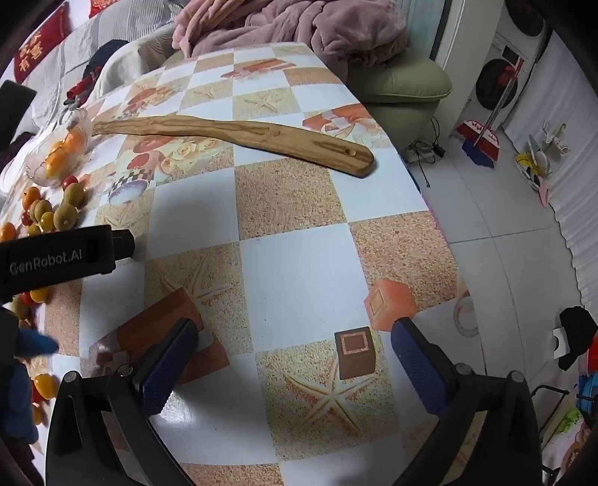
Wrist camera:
Less than 0.13 m from the camera: is that where the spot at (224, 391) is? True or false?
true
What margin of depth does the spot at (418, 152) have over the spot at (398, 309)? Use a full sentence.
The range offset of the spot at (418, 152) beyond the spot at (398, 309) is 0.893 m.
Which is the more distant of the spot at (307, 436) and the spot at (175, 103)? Use a full sentence.
Looking at the spot at (307, 436) and the spot at (175, 103), the one further back is the spot at (175, 103).
